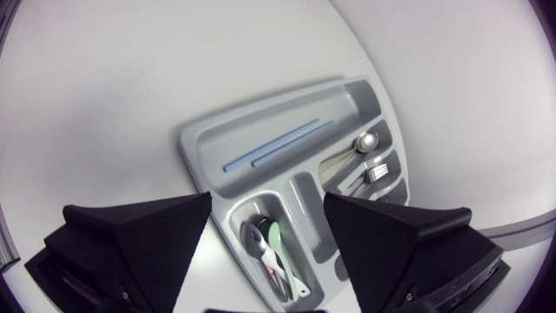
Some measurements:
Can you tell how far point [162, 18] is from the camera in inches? Roughly 8.4 inches from the viewpoint.
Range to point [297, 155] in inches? 10.5 inches, roughly.
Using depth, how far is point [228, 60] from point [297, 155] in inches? It comes to 6.5 inches.
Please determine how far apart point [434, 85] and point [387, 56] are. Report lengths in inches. 6.8 inches
